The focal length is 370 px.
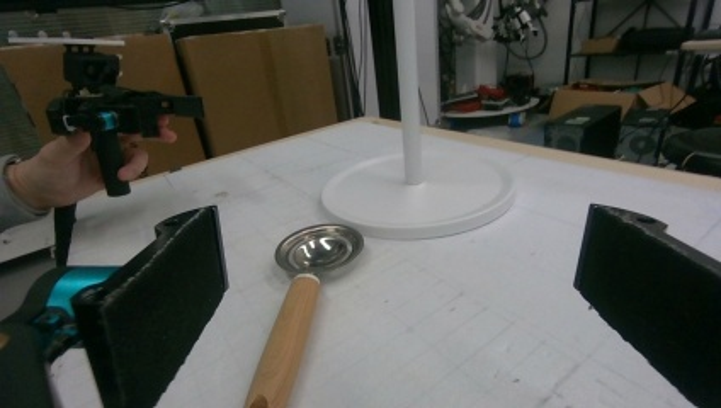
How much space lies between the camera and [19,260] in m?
1.58

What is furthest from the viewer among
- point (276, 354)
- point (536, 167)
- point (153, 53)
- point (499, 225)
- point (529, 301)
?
point (153, 53)

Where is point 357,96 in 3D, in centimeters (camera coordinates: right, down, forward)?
(-1.1, -53.4, 184.0)

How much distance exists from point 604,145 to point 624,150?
109 mm

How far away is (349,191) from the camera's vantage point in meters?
0.41

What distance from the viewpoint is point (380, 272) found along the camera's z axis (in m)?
0.28

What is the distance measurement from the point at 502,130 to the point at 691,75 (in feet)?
3.65

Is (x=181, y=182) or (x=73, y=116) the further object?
(x=181, y=182)

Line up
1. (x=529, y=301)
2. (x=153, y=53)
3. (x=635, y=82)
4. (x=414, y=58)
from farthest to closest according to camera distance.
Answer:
(x=635, y=82)
(x=153, y=53)
(x=414, y=58)
(x=529, y=301)

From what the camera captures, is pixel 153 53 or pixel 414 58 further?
pixel 153 53

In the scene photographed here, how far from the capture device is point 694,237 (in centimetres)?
27.2

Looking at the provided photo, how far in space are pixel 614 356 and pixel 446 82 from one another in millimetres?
3172

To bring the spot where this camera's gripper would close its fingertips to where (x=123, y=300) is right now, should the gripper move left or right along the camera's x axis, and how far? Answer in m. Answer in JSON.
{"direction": "left", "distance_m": 0.044}

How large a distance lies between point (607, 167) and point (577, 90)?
91.63 inches

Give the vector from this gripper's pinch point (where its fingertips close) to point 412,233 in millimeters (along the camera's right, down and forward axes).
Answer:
(36, 20, 205)

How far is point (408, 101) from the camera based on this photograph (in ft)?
1.20

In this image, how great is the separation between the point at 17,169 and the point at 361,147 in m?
0.42

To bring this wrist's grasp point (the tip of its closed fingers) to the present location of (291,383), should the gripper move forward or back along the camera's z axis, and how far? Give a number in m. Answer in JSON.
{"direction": "forward", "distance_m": 0.081}

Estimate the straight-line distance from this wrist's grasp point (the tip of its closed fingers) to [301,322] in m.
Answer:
0.14

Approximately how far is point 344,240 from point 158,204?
0.30 metres

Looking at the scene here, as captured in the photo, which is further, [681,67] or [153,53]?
[681,67]

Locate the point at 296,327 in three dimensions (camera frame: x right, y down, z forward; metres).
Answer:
(-0.037, 0.073, 0.218)

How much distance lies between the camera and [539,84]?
3.17 meters

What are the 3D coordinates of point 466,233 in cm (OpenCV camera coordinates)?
(9.2, 2.6, 31.8)

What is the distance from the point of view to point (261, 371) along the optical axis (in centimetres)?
19.2

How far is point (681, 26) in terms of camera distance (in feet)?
7.76

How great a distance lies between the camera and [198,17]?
194.1 cm
